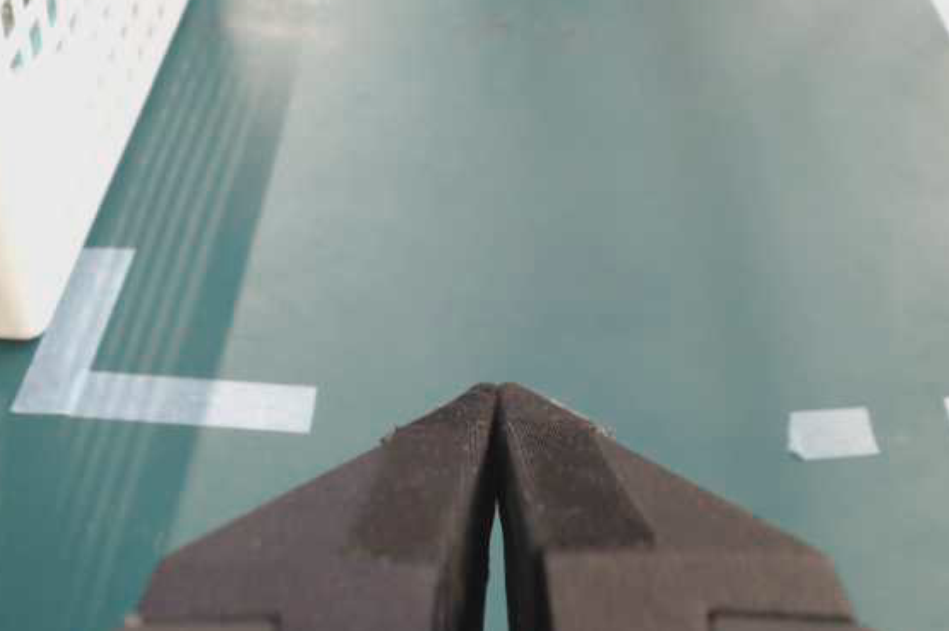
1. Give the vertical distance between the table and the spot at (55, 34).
About 0.077 metres.
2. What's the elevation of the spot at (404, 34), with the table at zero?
About 0.000 metres.
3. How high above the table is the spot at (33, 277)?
About 0.024 metres.
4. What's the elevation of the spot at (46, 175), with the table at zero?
About 0.046 metres.
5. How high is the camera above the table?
About 0.247 metres.
